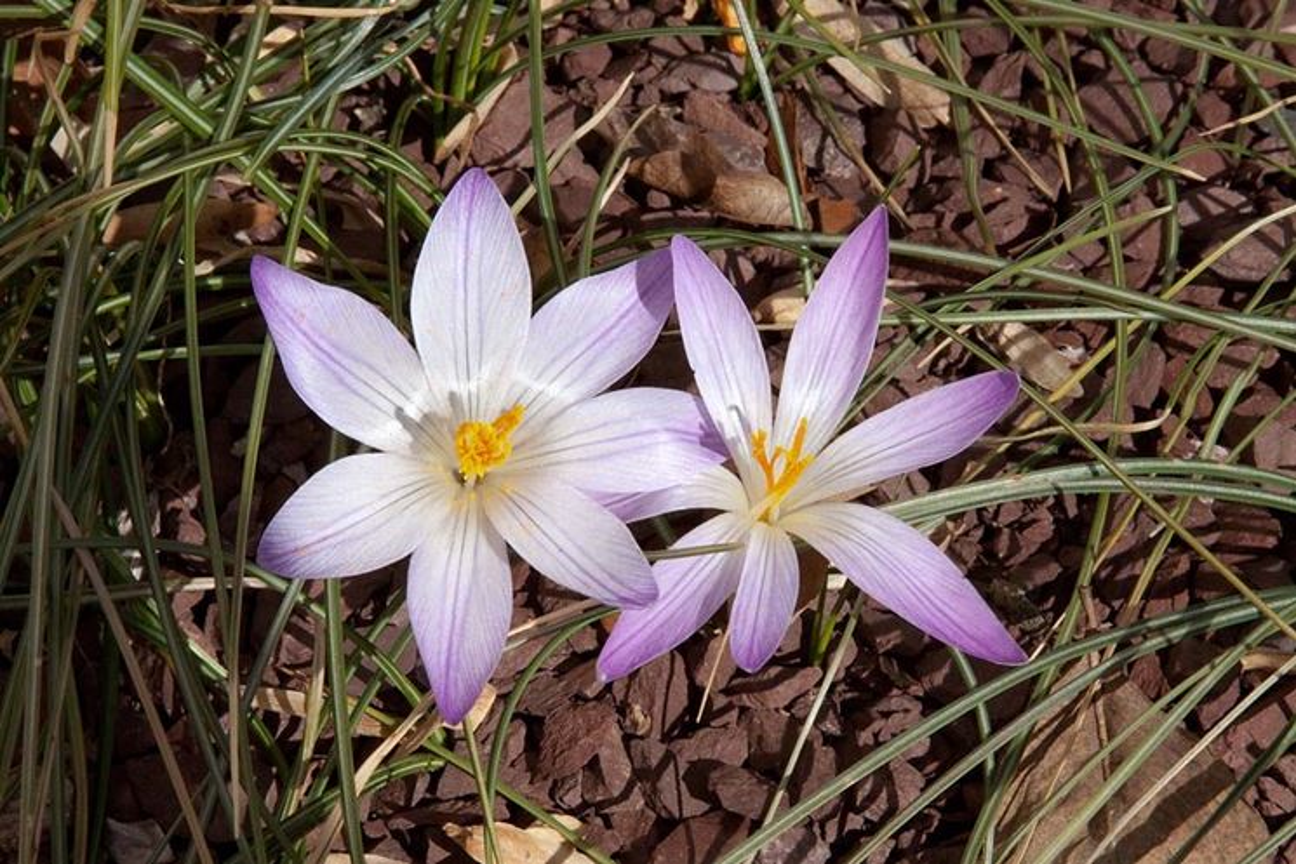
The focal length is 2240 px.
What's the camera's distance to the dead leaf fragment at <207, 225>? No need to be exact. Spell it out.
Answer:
three hundred twenty-six millimetres
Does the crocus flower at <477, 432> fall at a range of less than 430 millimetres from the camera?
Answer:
yes
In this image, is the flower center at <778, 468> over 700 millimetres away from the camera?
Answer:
no
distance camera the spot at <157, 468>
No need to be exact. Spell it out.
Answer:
three hundred twenty-one millimetres
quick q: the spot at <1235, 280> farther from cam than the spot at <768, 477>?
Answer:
yes
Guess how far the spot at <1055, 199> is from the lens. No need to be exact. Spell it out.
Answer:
three hundred fifty-eight millimetres
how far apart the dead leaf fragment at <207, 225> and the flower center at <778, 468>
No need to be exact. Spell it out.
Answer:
ninety-seven millimetres
